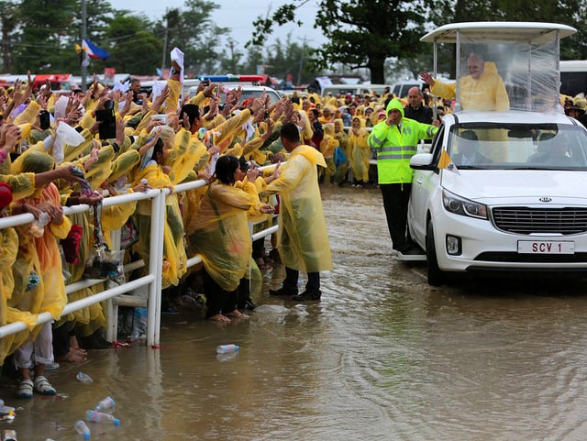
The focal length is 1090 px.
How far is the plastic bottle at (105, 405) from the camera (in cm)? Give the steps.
Opposite edges: (95, 406), (115, 406)
Physical span ≈ 11.1 cm
Span in pixels = 115 − 95 = 20 px
Distance = focal length × physical span ÷ span in pixels = 1090 × 11.1 ÷ 20 = 605.0 cm
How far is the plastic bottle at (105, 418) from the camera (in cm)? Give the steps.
Opposite edges: (85, 416), (120, 420)
Physical span ≈ 19.1 cm
Span in pixels = √((120 − 85)² + (420 − 416)²) = 35 px
Distance = focal length × physical span ÷ span in pixels = 1090 × 19.1 ÷ 35 = 594.8 cm
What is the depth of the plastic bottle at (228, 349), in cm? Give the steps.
Opposite edges: (216, 350), (239, 347)
Physical span ≈ 16.7 cm
Span in pixels = √((239 − 216)² + (350 − 347)²) = 23 px
Distance = focal length × physical span ÷ span in pixels = 1090 × 16.7 ÷ 23 = 791.4 cm
